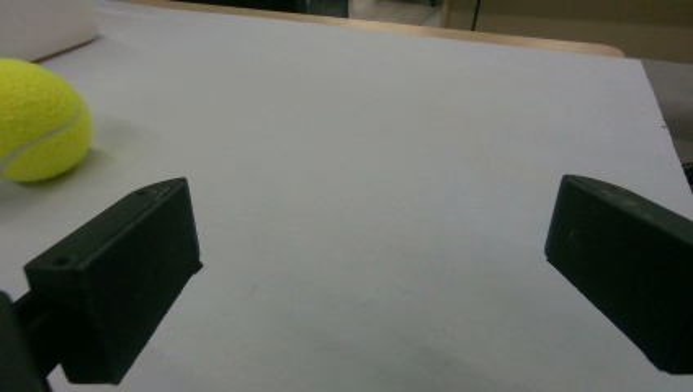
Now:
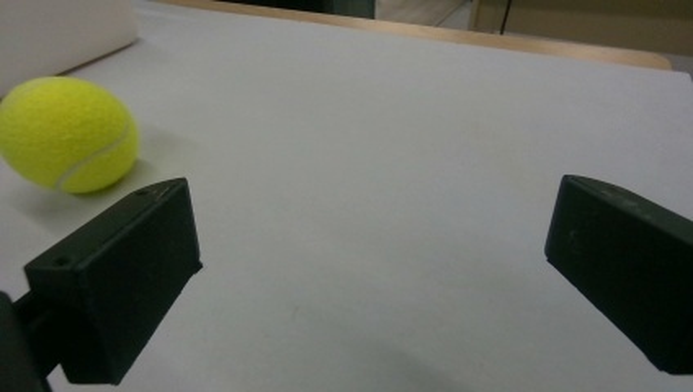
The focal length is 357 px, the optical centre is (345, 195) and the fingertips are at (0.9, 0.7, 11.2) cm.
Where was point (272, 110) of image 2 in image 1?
[239, 101]
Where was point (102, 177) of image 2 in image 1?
[50, 163]
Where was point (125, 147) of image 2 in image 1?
[76, 133]
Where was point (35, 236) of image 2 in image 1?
out of view
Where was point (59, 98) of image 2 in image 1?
[1, 78]
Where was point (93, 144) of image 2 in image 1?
[39, 127]
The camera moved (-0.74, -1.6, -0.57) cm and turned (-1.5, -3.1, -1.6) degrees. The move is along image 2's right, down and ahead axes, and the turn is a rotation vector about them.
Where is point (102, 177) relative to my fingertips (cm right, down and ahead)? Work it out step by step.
Match in image 1: (50, 163)
Lens distortion: small
Without the rotation = (50, 163) rotated by (1.5, 3.1, 1.6) degrees = (81, 147)
Disparity in y = 147 - 177 = -30 px
Pixels from centre = 147 - 195 = -48 px
Depth = (focal length * move down - pixels from centre * move ahead) / disparity = (357 * (-1.6) - (-48) * (-0.57)) / (-30) = (-571.2 - 27.36) / (-30) = -598.56 / (-30) = 20.0 cm
Right of the camera: about -13.8 cm
Down from the camera: about -1.0 cm
From the fingertips = (right, down, depth) - fingertips = (-13.8, -1.0, 20.0) - (0.9, 0.7, 11.2) = (-14.7, -1.7, 8.8) cm
If I closed now, would that point be between the fingertips? no
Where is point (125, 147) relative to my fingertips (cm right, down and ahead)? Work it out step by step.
Match in image 1: (76, 133)
Lens distortion: small
Without the rotation = (76, 133) rotated by (1.5, 3.1, 1.6) degrees = (106, 119)
Disparity in y = 119 - 147 = -28 px
Pixels from centre = 119 - 195 = -76 px
Depth = (focal length * move down - pixels from centre * move ahead) / disparity = (357 * (-1.6) - (-76) * (-0.57)) / (-28) = (-571.2 - 43.32) / (-28) = -614.52 / (-28) = 21.9 cm
Right of the camera: about -13.7 cm
Down from the camera: about -3.0 cm
From the fingertips = (right, down, depth) - fingertips = (-13.7, -3.0, 21.9) - (0.9, 0.7, 11.2) = (-14.6, -3.7, 10.7) cm
If I closed now, would that point be between the fingertips? no
